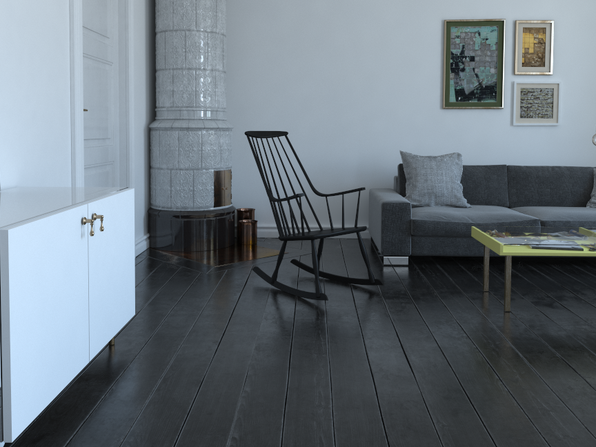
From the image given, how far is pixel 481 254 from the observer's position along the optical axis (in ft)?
14.9

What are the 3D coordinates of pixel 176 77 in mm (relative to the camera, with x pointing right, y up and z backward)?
(-1004, 1201, -4929)

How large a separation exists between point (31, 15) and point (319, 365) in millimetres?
2190

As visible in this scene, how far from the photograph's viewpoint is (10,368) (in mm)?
1786

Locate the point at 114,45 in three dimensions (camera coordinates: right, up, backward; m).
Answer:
(-1.35, 1.30, -4.36)

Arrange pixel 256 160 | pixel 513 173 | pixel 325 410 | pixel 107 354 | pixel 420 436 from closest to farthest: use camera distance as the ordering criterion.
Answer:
pixel 420 436 → pixel 325 410 → pixel 107 354 → pixel 256 160 → pixel 513 173

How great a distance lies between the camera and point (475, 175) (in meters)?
5.21

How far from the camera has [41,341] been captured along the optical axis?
1.97 metres

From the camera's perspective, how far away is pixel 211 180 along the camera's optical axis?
200 inches

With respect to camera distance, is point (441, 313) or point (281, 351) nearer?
point (281, 351)

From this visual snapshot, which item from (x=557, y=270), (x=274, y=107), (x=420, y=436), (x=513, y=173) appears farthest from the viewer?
(x=274, y=107)

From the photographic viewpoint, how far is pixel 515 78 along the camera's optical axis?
5462 mm

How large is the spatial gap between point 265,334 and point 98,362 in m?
0.79

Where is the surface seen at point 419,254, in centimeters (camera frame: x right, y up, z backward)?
(91, -23, -456)

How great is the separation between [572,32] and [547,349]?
3.67 m

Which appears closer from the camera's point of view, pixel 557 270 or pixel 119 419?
pixel 119 419

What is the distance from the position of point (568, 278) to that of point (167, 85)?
3398 mm

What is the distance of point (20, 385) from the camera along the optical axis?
72.8 inches

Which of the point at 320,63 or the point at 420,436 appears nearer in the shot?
the point at 420,436

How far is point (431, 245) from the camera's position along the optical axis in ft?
14.9

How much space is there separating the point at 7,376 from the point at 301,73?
4.22 metres

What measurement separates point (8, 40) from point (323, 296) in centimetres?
211

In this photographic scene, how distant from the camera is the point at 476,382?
2.53 meters
